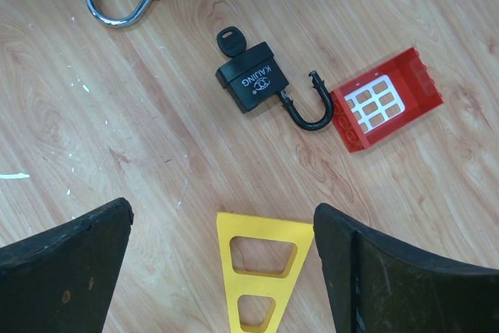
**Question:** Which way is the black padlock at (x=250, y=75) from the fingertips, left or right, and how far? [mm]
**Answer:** 21 right

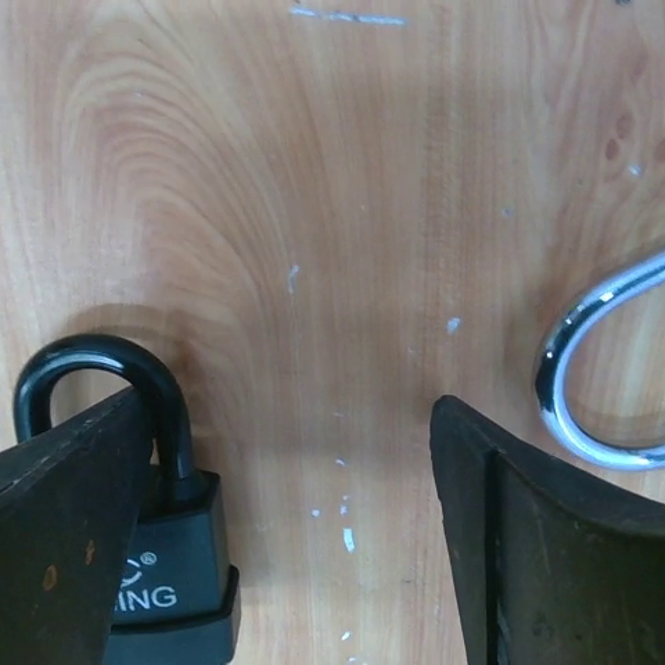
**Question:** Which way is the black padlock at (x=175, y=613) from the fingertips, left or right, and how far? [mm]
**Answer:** 28 left

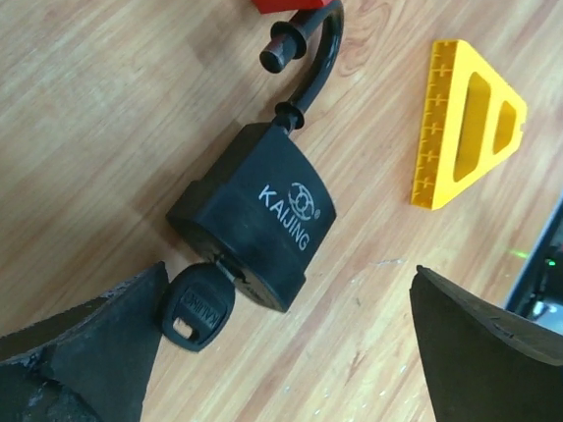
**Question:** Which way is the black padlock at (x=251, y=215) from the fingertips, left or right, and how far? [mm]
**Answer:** 13 left

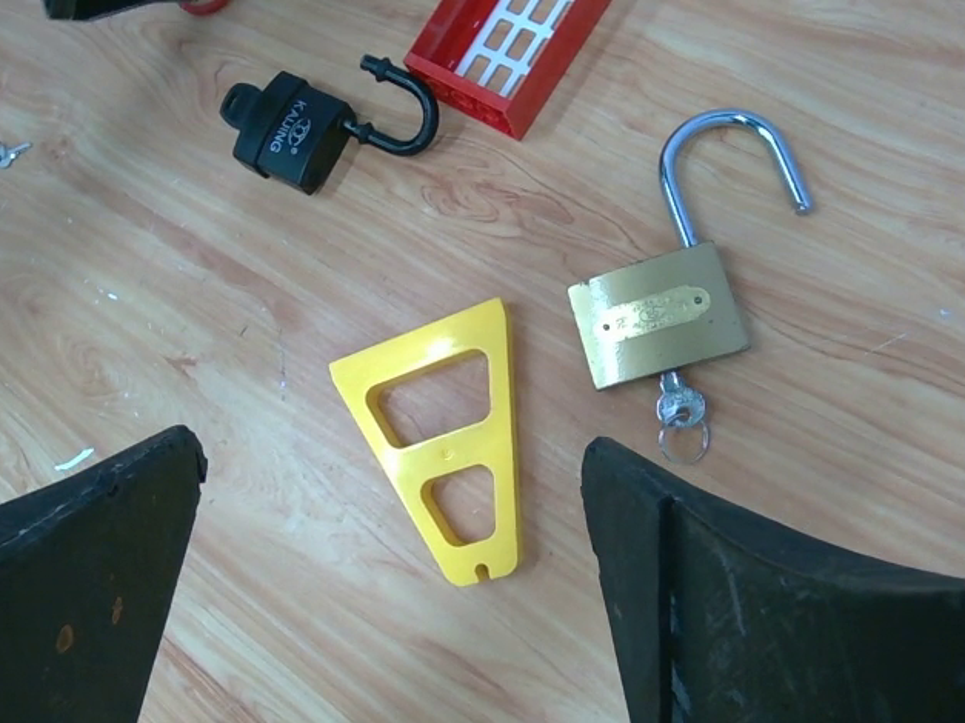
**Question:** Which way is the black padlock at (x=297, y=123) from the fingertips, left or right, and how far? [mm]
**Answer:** 58 left

